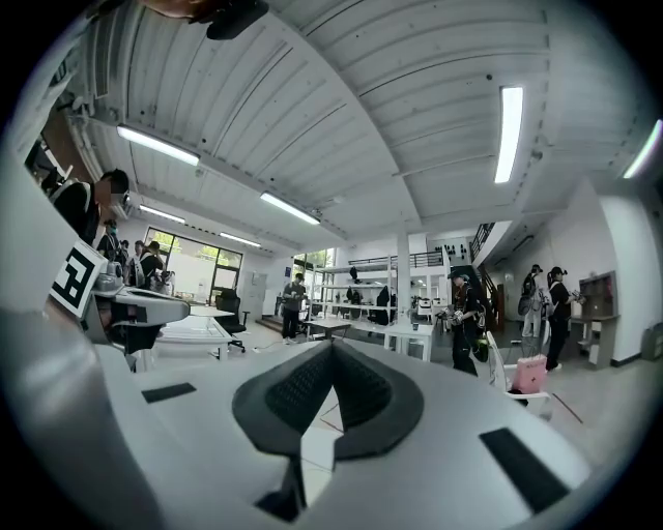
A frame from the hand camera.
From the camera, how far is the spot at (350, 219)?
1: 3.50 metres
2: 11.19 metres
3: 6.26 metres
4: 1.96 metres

1

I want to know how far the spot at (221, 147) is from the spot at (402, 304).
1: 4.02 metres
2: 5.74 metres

1

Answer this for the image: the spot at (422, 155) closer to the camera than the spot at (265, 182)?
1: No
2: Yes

2

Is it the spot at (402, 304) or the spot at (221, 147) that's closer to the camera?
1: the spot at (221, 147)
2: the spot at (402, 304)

1

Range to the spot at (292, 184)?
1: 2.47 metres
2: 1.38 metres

1

